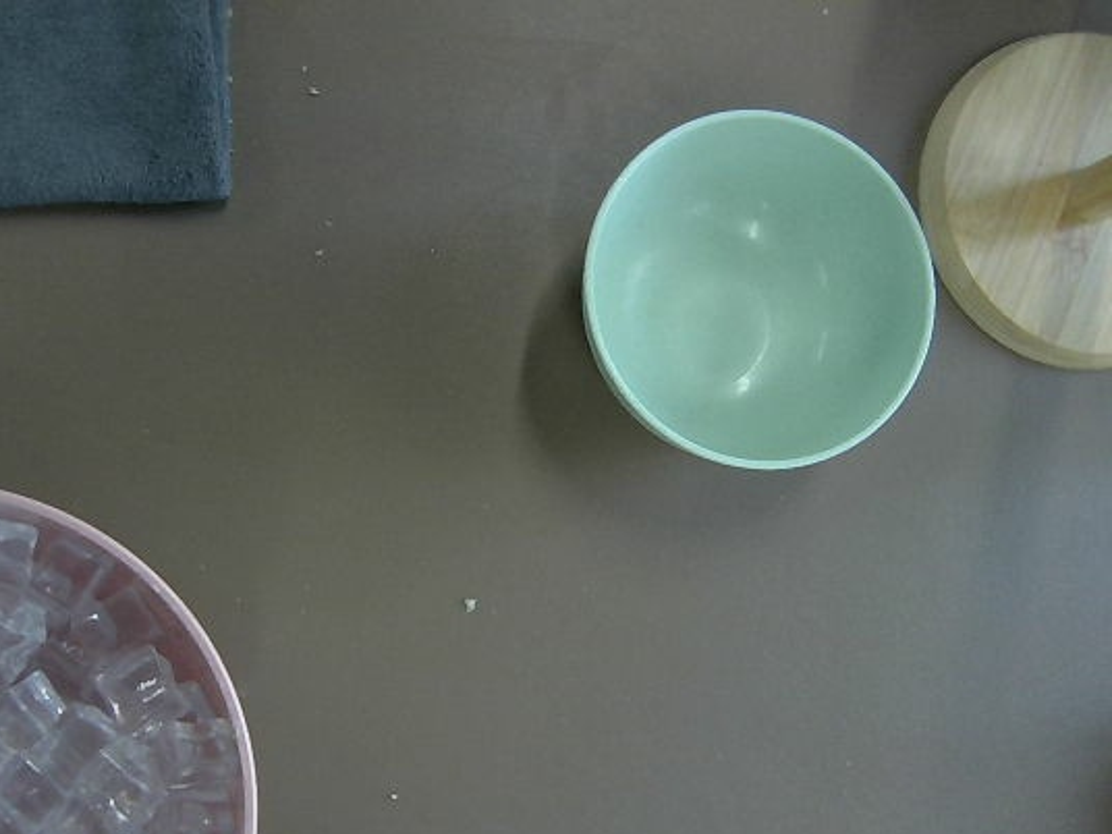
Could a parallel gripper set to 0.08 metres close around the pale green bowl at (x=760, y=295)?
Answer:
no
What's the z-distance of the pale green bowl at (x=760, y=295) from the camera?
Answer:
Estimated at 40.0 centimetres.
